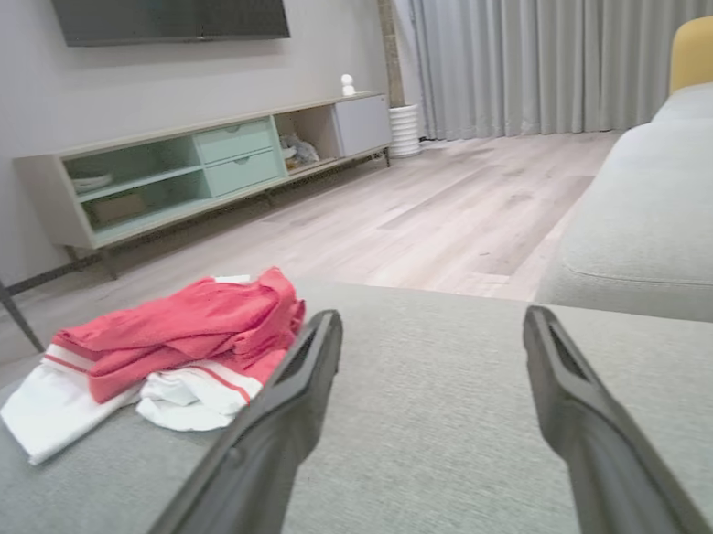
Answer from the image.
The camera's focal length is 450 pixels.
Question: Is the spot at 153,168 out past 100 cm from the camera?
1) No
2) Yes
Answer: 2)

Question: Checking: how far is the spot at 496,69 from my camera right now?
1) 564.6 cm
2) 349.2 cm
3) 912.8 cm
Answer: 2)

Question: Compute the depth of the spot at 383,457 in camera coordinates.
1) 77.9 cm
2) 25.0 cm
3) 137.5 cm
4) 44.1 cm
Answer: 2)

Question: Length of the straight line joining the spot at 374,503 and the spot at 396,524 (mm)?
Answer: 18 mm

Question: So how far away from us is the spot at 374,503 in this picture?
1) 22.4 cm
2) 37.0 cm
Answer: 1)

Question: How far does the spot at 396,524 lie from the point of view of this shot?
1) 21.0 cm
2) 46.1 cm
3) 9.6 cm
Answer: 1)

